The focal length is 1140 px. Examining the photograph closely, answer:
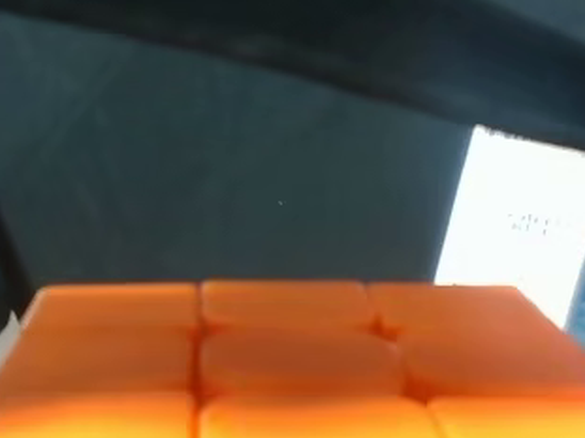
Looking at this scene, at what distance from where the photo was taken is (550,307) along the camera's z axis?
0.298m

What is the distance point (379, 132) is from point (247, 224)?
0.209 ft

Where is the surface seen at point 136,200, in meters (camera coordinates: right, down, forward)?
(-0.064, -0.008, 0.471)

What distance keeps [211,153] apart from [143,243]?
0.154 feet

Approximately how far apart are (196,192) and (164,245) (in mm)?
25

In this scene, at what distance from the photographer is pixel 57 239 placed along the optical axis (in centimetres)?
49.3

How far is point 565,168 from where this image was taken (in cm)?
30.1

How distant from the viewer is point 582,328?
0.305 meters

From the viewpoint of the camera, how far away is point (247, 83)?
45.0 cm

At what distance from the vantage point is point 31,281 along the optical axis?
0.496 m

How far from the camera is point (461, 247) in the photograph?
1.020 feet

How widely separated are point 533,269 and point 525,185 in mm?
23

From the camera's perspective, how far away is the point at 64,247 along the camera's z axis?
19.24 inches

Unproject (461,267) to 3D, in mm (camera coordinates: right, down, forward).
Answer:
(46, 13, 310)

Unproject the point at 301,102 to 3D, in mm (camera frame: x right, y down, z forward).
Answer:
(4, -44, 433)

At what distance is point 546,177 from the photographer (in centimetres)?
30.3

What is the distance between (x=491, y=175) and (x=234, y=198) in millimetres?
152

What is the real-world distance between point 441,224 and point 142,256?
13.4cm
